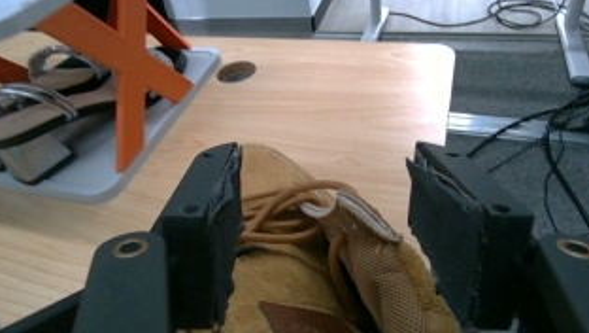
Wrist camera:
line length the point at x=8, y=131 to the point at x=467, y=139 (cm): 118.2
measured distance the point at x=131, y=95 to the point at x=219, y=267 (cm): 33.8
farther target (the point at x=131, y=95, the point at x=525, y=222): point at x=131, y=95
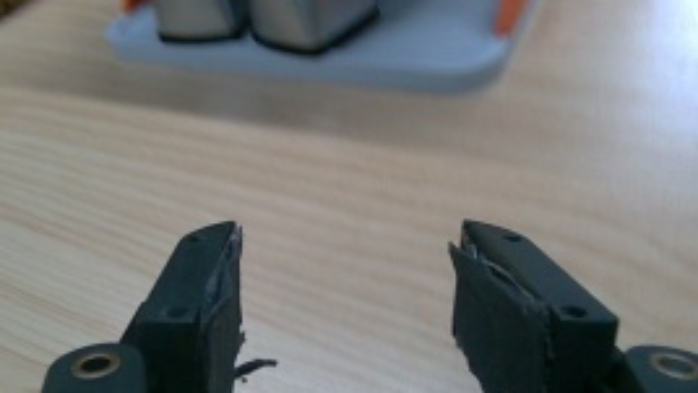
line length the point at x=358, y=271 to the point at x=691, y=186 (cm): 11.7
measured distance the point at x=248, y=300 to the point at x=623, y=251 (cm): 12.3
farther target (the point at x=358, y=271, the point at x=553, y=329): point at x=358, y=271
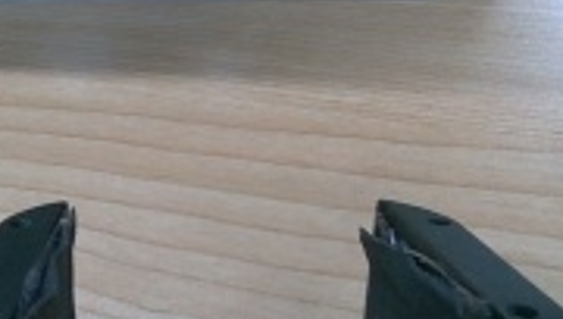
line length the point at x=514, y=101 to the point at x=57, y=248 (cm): 12.1
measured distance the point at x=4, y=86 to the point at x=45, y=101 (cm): 1.9
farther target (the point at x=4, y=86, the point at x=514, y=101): point at x=4, y=86
